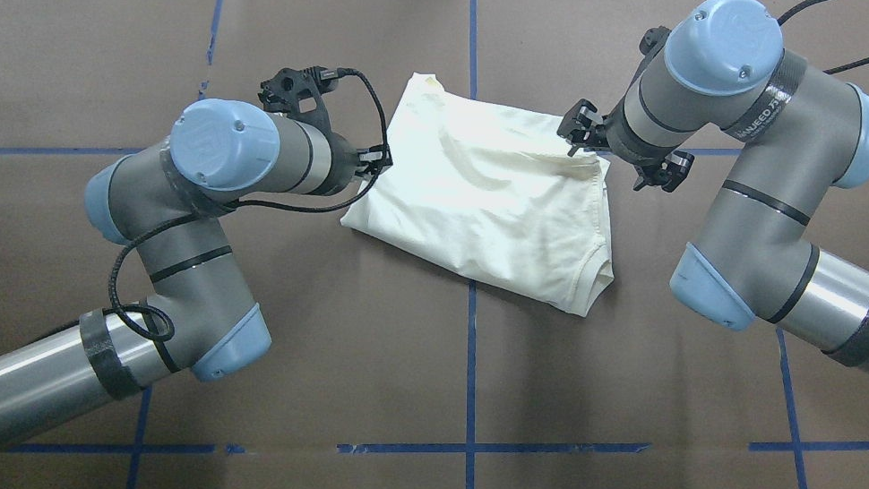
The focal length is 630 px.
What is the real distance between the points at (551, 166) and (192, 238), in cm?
46.9
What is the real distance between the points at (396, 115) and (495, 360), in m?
0.374
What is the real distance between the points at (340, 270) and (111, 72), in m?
0.478
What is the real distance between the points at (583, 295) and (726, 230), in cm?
30.3
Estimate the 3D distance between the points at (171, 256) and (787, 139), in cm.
53.1
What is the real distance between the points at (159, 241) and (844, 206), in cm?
84.8
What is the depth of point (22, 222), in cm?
85.4
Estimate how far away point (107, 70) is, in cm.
93.7
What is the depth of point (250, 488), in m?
0.737
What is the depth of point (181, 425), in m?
0.762
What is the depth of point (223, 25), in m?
0.973
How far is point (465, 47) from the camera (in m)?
0.968
